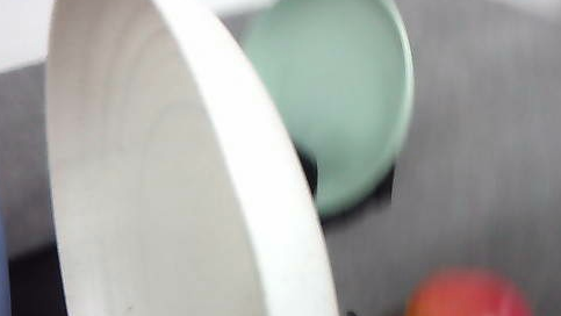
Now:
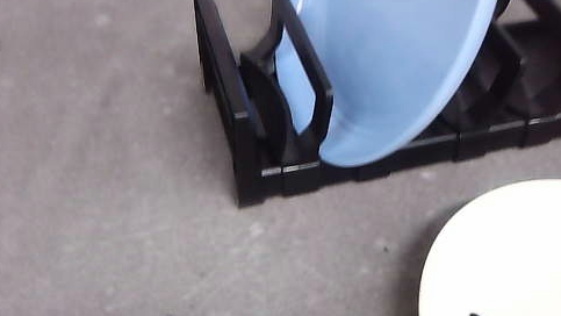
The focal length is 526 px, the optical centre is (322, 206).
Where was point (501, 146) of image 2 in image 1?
hidden
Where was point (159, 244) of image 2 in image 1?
out of view
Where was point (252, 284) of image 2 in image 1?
out of view
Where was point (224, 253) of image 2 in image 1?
out of view
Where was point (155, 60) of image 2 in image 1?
out of view
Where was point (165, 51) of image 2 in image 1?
out of view
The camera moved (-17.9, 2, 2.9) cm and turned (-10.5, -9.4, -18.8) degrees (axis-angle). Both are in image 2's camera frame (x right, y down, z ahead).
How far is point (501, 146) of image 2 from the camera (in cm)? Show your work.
Match in image 1: hidden, so can't triangulate
Depth by eye ≈ 37.7 cm
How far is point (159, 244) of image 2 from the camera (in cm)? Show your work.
Match in image 1: out of view, so can't triangulate
Depth by eye ≈ 31.0 cm
